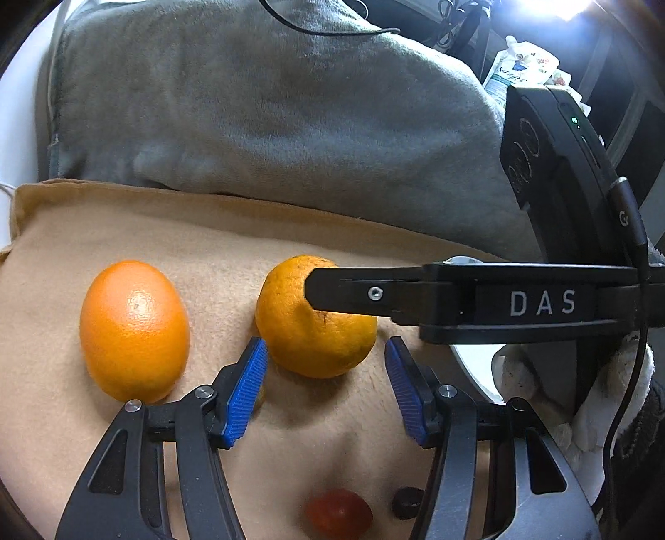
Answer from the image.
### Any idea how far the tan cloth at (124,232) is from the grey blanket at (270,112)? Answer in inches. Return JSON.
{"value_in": 6.7}

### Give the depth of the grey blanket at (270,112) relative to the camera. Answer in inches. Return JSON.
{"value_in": 7.1}

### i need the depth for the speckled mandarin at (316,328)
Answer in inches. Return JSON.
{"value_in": 4.6}

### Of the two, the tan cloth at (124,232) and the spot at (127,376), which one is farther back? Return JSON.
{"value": "tan cloth at (124,232)"}

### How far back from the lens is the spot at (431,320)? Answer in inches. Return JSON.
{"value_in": 2.5}

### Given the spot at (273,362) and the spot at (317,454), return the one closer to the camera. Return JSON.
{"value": "spot at (317,454)"}

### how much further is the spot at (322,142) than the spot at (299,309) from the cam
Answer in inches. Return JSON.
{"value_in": 3.2}

